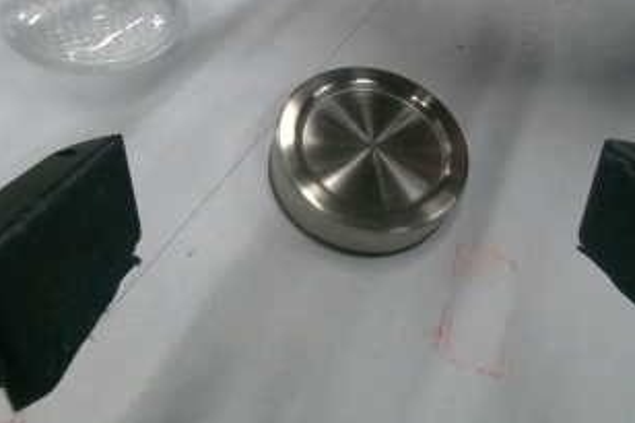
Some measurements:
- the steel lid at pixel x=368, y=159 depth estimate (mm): 158
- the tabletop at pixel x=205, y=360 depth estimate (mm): 133
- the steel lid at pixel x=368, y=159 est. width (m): 0.068
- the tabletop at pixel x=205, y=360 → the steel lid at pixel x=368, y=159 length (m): 0.083
